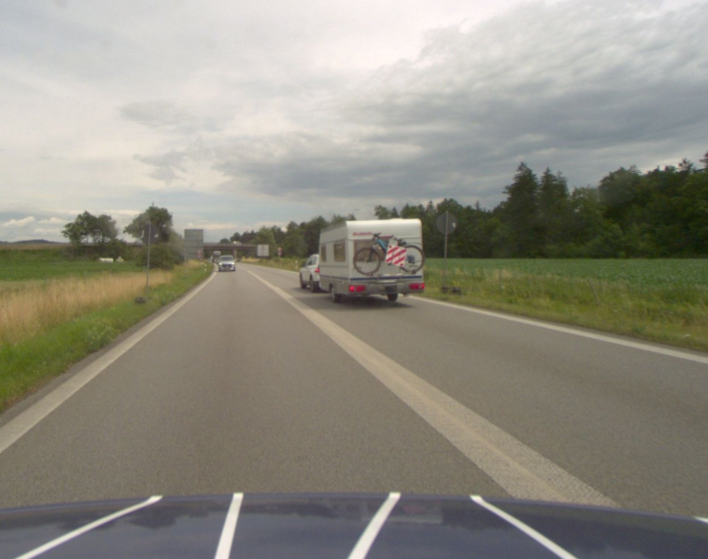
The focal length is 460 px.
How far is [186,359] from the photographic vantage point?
7.39 meters

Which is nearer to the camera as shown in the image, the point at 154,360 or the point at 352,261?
the point at 154,360

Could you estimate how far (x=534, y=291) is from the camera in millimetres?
21275

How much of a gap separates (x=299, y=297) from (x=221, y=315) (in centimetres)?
580

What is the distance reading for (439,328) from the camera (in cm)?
1094

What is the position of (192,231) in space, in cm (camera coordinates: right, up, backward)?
(-2547, 750, -6936)

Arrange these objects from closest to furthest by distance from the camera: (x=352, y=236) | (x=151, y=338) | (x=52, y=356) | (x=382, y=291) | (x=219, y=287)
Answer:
1. (x=52, y=356)
2. (x=151, y=338)
3. (x=382, y=291)
4. (x=352, y=236)
5. (x=219, y=287)

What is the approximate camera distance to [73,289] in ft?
72.1

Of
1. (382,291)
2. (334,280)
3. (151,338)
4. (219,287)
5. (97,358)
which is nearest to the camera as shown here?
(97,358)

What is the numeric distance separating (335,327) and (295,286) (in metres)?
14.4

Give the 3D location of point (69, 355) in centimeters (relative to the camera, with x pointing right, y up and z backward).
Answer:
(-471, -130, -693)

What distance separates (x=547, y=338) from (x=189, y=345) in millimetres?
6601

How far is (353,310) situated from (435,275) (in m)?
2.95

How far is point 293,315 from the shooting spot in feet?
43.0

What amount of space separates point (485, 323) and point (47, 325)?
11.6 meters

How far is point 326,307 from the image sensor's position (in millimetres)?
14806

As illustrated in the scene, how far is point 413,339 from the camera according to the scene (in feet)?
31.0

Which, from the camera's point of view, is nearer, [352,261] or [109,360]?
[109,360]

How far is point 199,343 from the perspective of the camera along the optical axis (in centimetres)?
869

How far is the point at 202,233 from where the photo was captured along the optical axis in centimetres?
6982

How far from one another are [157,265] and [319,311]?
48954 mm

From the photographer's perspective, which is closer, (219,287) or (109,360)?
(109,360)

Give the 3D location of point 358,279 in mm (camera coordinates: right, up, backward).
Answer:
(23, -10, -12118)
